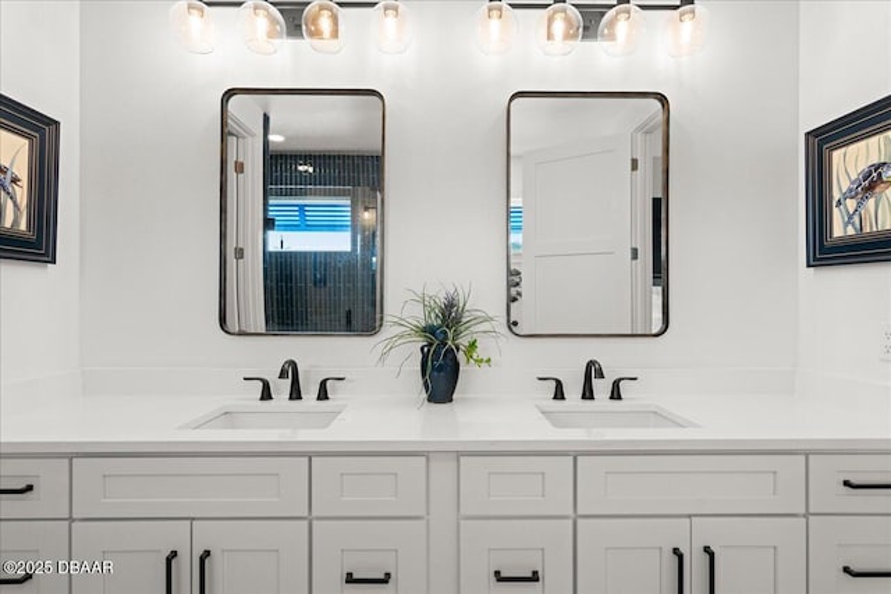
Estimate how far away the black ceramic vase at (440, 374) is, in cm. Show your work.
Edge pixels: (440, 345), (440, 404)
Actual size ≈ 18.7 cm
Size in the image = 404 - 345 = 59 px
Focal length ≈ 560 px
Distance = focal length × actual size / size in the image = 560 × 18.7 / 59 = 177.5 cm
